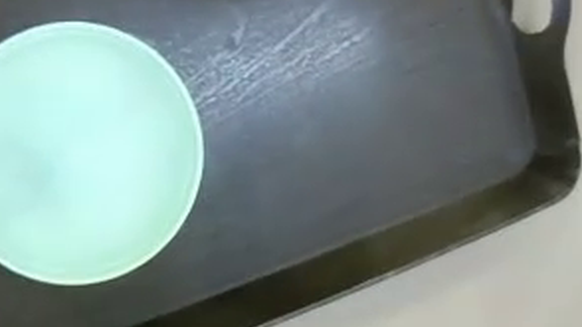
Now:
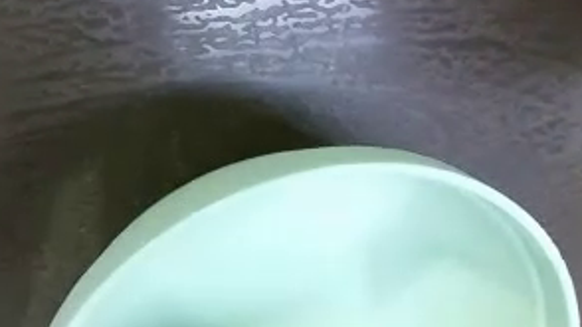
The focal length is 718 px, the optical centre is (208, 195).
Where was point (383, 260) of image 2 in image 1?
[112, 97]
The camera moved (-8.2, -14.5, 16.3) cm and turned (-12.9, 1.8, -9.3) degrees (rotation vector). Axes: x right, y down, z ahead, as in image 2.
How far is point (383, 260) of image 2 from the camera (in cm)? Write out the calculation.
Same point in image 1: (112, 97)
Lens distortion: small
Corrected for the turn = (112, 97) rotated by (12.9, -1.8, 9.3) degrees = (114, -94)
Parallax in y = -94 − 260 = -354 px
Pixels from centre = -94 − 195 = -289 px
Depth = (focal length × move down − pixels from centre × move ahead) / parallax = (718 × (-14.5) − (-289) × 16.3) / (-354) = (-10411 − (-4710.7)) / (-354) = -5700.3 / (-354) = 16.1 cm
